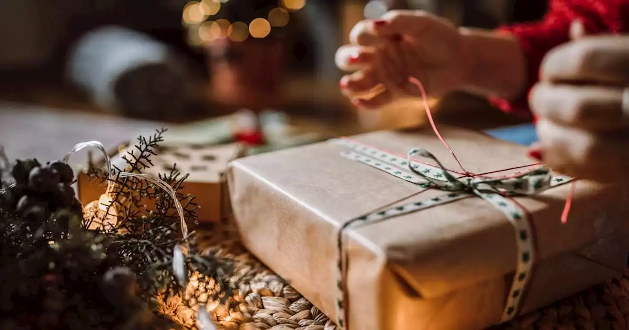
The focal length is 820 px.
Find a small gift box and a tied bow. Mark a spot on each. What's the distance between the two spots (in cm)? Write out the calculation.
Small gift box: at (185, 163), depth ≈ 81.7 cm
Tied bow: at (485, 183), depth ≈ 62.9 cm
Difference in the image plane ≈ 26.0 cm
Depth difference = 81.7 - 62.9 = 18.8 cm
Straight-line distance = √(difference in the image plane² + depth difference²) = √(26.0² + 18.8²) = 32.1 cm
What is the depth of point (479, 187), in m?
0.628
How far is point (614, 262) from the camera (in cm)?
66.7
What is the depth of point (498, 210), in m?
0.602
